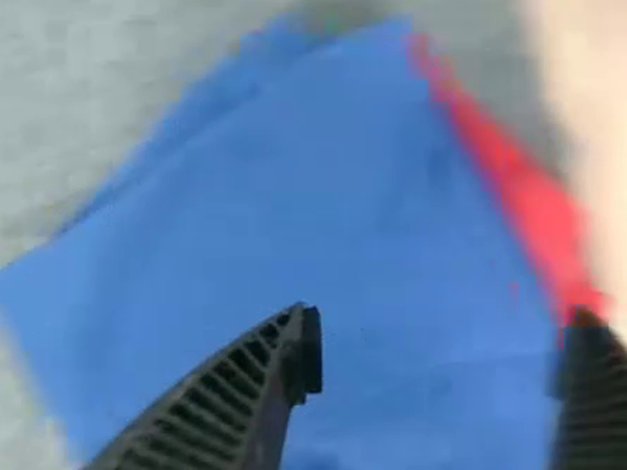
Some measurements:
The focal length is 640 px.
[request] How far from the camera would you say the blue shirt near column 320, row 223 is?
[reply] 0.231m
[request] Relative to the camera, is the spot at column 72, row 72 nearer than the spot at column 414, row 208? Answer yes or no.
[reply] no
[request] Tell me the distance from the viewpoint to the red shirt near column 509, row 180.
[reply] 0.234m
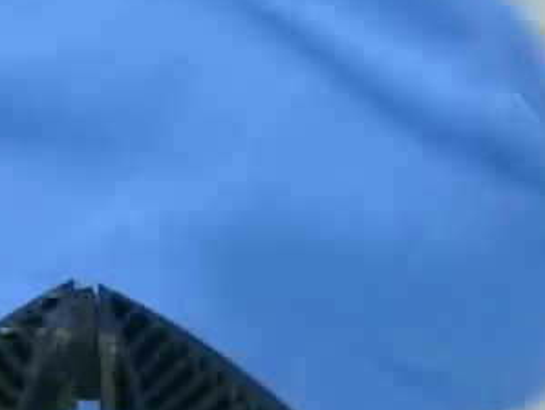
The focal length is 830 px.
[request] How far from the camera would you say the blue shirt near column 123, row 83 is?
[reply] 0.173m
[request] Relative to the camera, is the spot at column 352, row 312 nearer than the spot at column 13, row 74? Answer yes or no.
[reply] no
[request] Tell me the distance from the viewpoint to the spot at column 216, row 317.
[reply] 0.193m
